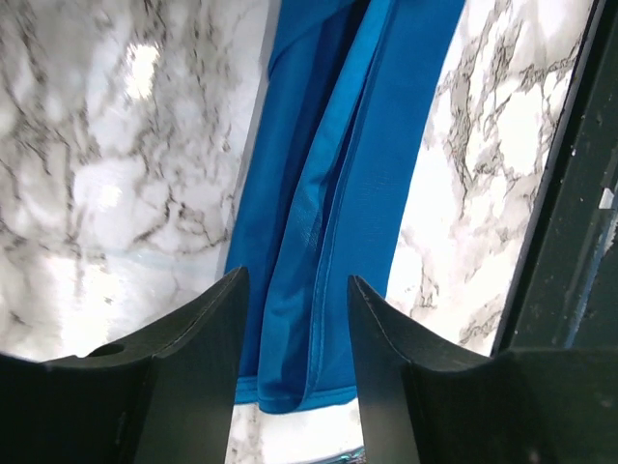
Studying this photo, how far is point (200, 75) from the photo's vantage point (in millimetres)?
174

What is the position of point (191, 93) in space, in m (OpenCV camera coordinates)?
(-0.056, -0.066, 0.174)

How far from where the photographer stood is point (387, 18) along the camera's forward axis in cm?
18.9

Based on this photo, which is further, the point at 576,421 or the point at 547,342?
the point at 547,342

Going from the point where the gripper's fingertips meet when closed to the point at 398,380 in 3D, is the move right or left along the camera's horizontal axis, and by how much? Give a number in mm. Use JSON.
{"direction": "right", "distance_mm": 21}

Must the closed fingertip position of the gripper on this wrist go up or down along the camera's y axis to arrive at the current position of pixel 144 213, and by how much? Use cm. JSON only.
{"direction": "up", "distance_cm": 3.0}

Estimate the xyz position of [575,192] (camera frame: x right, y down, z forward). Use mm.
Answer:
(196, -33, 279)

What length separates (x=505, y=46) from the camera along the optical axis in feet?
0.76

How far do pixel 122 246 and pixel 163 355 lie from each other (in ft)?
0.40

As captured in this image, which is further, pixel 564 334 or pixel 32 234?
pixel 564 334

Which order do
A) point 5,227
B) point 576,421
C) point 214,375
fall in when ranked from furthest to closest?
point 5,227, point 214,375, point 576,421

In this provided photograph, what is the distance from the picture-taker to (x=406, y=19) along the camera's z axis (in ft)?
0.64

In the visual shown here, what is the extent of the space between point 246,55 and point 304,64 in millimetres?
28

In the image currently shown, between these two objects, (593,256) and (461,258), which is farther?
(593,256)

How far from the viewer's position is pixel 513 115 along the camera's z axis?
9.61 inches

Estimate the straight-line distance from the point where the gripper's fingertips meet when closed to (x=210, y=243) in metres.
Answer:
0.06

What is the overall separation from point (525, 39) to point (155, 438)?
28.5 centimetres

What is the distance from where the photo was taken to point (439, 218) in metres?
0.24

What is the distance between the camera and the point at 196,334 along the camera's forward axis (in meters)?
0.09

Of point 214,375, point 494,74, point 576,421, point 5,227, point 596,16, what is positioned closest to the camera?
point 576,421

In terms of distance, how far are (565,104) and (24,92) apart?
31.4 centimetres

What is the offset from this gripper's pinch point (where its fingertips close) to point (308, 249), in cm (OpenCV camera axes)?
(0.5, -1.2, 4.7)

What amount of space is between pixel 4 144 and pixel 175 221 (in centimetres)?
7.3

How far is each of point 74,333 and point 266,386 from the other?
3.75 inches

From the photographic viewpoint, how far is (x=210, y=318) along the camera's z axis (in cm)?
9.8

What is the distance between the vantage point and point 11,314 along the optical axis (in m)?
0.16

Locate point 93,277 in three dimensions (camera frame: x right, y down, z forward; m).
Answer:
(-0.101, 0.019, 0.173)
